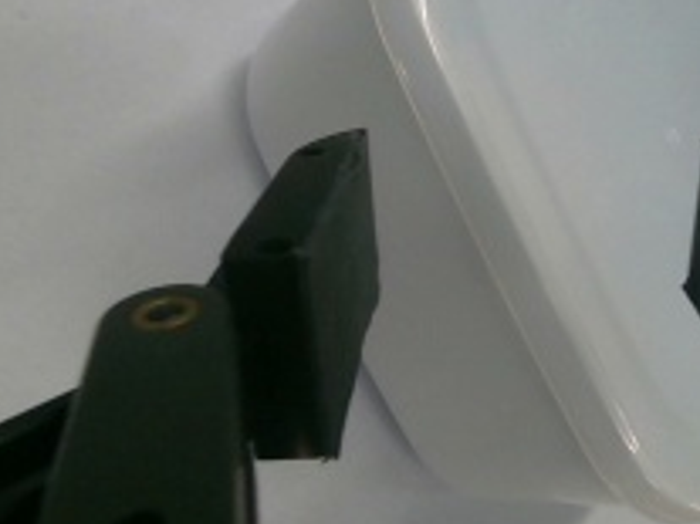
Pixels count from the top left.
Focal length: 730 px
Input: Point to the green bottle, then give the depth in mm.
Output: This photo doesn't show any green bottle.
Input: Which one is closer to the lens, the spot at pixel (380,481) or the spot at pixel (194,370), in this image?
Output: the spot at pixel (194,370)
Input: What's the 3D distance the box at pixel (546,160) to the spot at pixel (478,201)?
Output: 14 mm
